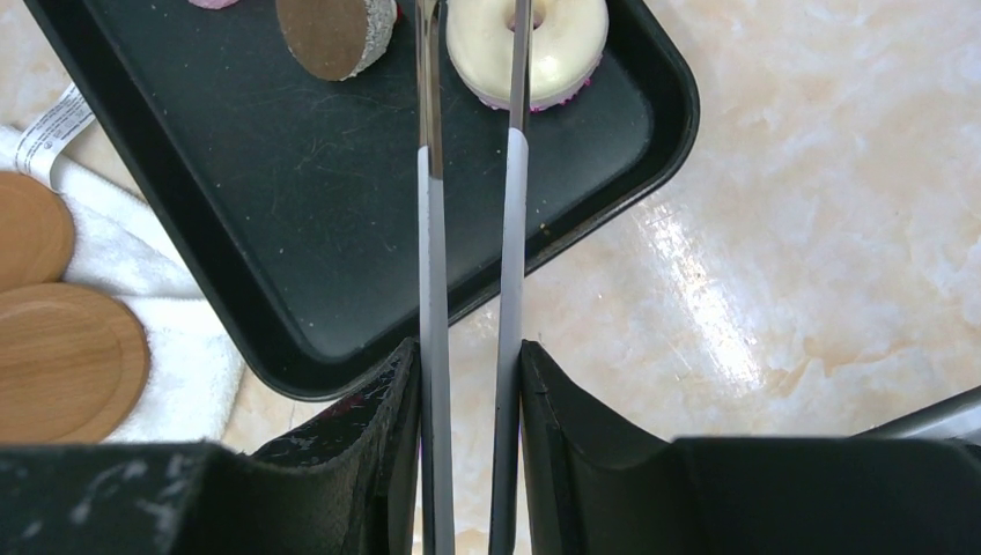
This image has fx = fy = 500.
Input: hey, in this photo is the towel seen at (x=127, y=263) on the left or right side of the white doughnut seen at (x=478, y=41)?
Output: left
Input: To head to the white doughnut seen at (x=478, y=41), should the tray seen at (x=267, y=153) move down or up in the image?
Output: up
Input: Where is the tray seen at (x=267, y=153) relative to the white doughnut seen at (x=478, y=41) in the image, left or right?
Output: left
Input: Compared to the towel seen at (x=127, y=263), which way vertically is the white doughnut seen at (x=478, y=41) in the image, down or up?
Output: up
